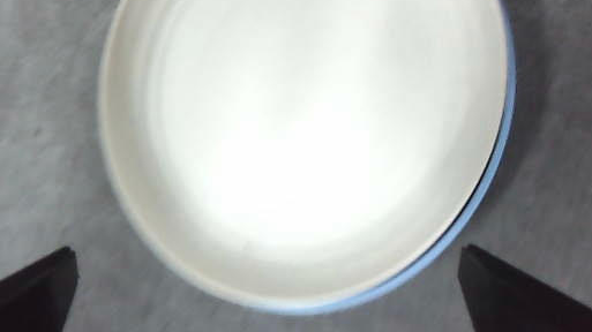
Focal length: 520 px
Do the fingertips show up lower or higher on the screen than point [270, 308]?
higher

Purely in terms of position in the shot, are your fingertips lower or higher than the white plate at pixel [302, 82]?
lower

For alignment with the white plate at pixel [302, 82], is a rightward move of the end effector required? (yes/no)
yes

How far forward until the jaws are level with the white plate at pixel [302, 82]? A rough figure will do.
16 cm

